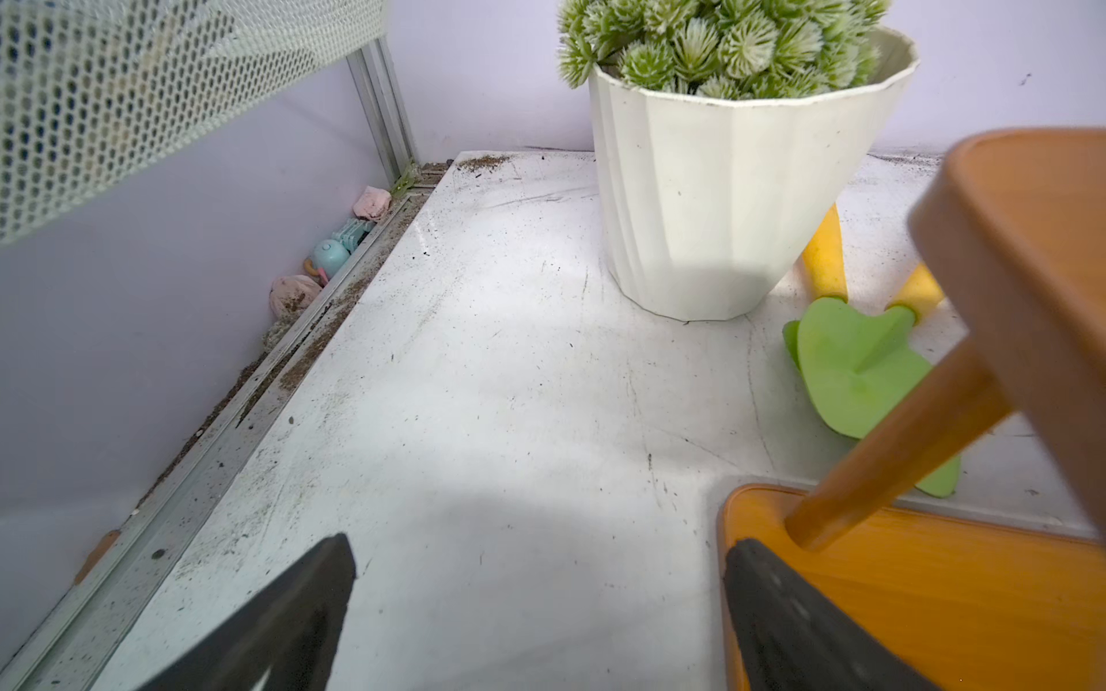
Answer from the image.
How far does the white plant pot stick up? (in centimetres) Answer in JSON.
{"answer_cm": 12.0}
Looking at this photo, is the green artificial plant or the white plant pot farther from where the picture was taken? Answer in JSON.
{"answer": "white plant pot"}
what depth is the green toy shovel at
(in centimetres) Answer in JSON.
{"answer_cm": 19.6}
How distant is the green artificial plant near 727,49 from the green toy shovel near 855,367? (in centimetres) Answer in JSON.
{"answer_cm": 15.4}
